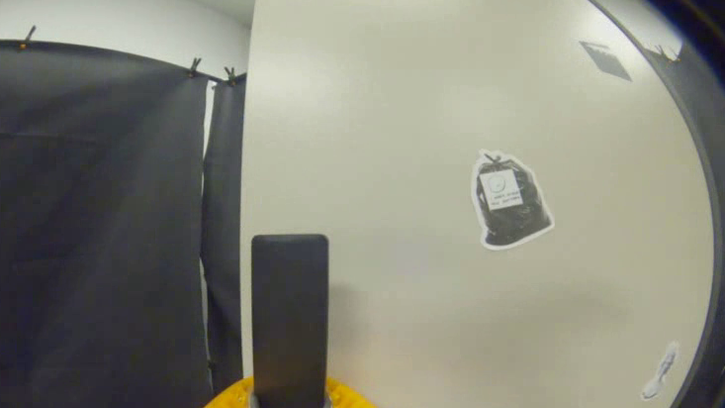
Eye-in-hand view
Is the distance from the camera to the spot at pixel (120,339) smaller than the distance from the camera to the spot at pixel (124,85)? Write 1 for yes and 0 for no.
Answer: 1
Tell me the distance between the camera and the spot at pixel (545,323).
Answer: roughly 12.8 centimeters
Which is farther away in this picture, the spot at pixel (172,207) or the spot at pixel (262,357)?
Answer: the spot at pixel (172,207)
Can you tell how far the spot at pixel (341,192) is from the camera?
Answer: roughly 17.2 centimeters
